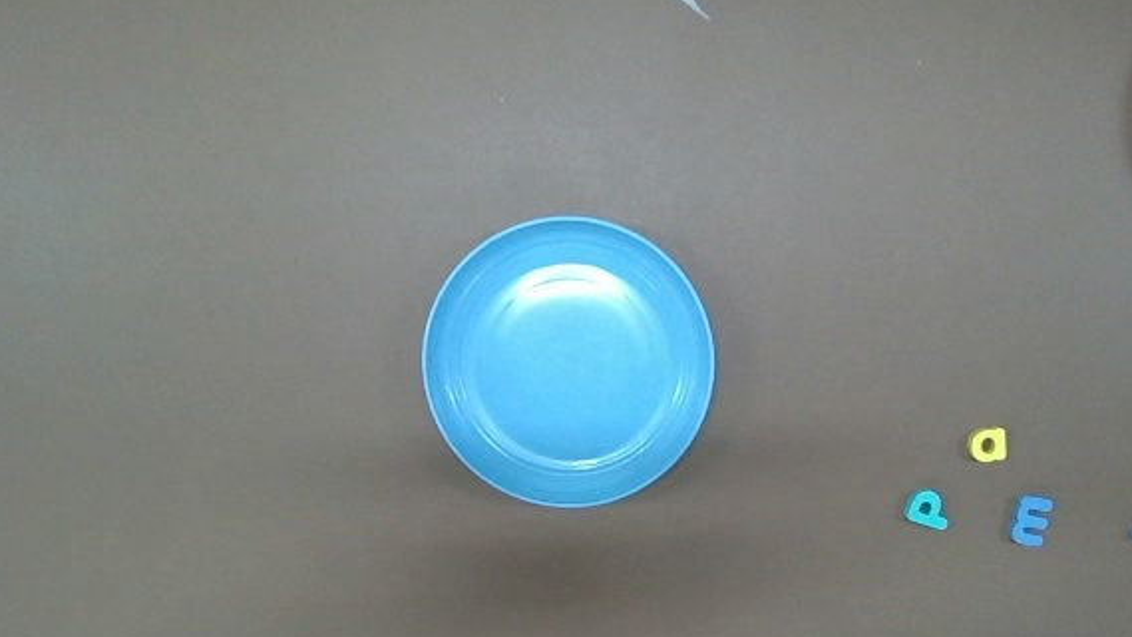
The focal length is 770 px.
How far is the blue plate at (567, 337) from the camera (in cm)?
52.1
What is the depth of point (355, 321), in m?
0.542
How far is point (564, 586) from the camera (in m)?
0.572
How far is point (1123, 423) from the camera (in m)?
0.557
